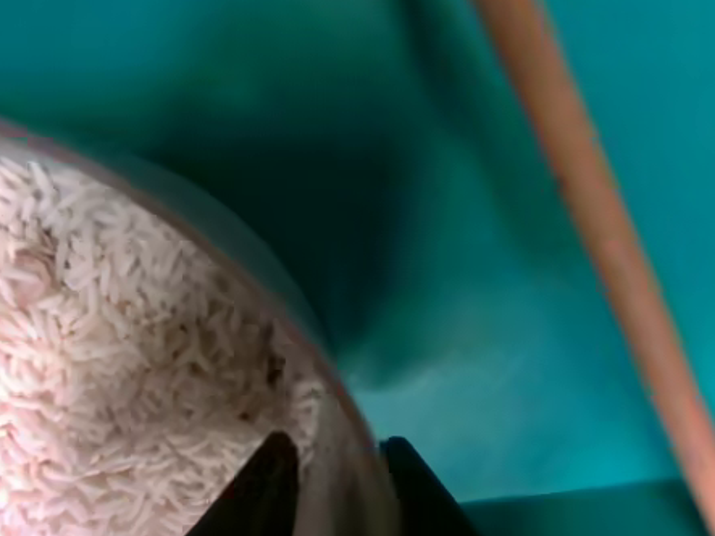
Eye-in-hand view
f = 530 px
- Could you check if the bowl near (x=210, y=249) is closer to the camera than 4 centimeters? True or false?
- false
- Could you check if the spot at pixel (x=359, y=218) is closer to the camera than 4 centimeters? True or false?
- false
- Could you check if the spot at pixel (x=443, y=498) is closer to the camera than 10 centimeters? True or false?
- true
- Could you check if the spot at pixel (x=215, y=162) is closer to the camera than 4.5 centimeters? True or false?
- false
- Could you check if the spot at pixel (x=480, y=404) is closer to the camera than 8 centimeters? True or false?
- false
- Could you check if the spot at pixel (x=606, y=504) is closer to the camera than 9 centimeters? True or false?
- false
